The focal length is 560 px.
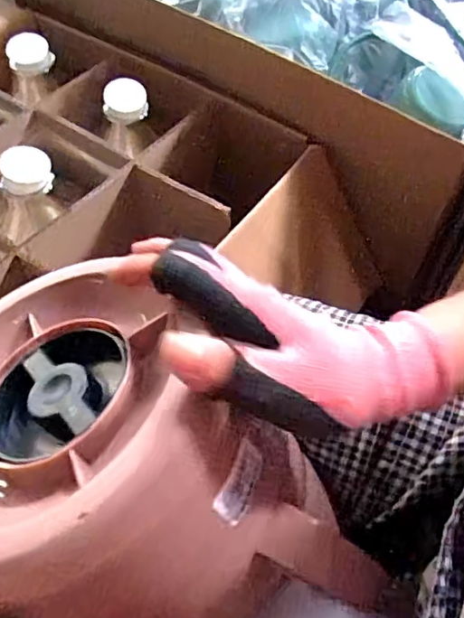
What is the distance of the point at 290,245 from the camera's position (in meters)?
0.598

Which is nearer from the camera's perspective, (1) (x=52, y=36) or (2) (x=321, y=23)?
(2) (x=321, y=23)

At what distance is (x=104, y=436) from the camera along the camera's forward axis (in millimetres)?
250

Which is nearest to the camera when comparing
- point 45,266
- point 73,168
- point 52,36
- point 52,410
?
point 52,410

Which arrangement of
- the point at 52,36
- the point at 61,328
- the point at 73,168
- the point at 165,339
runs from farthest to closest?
the point at 52,36, the point at 73,168, the point at 61,328, the point at 165,339

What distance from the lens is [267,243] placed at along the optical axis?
586 mm

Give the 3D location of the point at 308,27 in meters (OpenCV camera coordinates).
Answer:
(0.084, -0.312, 0.573)

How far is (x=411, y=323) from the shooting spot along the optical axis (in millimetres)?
271

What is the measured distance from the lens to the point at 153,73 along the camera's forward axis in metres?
0.677

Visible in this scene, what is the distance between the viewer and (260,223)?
22.57 inches

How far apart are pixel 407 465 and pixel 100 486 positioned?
223mm

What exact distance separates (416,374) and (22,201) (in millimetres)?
456

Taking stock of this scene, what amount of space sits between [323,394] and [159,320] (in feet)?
0.294

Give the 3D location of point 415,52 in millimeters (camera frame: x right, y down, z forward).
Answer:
(207, -289, 575)

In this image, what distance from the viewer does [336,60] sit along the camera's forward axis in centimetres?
65.6

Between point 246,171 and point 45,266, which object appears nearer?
point 45,266

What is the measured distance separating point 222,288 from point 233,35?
0.455 metres

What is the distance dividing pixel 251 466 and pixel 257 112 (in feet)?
1.523

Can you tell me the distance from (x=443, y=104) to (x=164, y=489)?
0.497 m

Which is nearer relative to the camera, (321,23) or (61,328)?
(61,328)

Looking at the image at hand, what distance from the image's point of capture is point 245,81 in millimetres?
617

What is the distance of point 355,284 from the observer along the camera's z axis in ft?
2.298

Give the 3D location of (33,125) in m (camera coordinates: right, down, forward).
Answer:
(-0.219, -0.207, 0.626)
